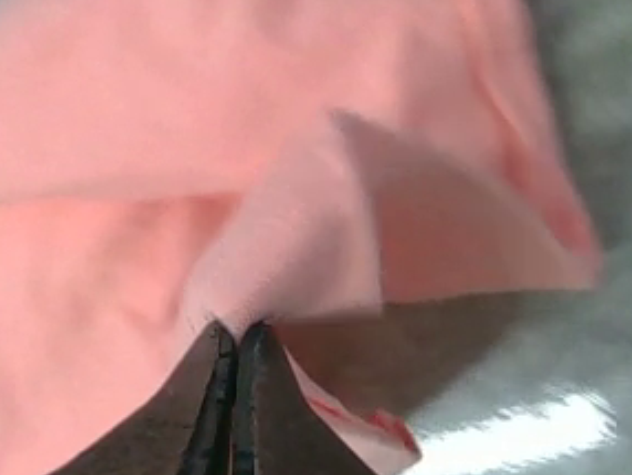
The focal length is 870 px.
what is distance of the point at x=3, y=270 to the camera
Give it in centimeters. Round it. 35 cm
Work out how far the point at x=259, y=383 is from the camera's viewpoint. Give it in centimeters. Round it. 11 cm
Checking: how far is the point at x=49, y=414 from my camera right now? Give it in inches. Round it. 15 in
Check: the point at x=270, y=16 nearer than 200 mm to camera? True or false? false
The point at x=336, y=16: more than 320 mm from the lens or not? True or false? false
